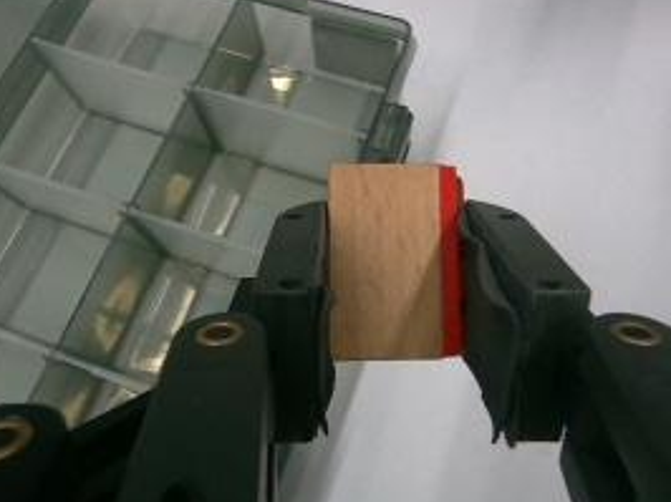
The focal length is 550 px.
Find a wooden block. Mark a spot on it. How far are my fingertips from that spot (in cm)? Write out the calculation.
Where the fingertips would meet: pixel (407, 279), depth ≈ 11.2 cm
Wooden block: pixel (392, 200), depth ≈ 9.1 cm
Forward = object depth - fingertip depth = 9.1 - 11.2 = -2.1 cm
Right of the fingertips ≈ -0.4 cm
Down from the fingertips ≈ -1.4 cm
Straight-line distance = √(forward² + right² + down²) = √((-2.1)² + (-0.4)² + (-1.4)²) = 2.6 cm
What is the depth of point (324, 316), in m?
0.078
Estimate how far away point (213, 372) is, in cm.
6.4
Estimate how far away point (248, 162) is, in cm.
22.4
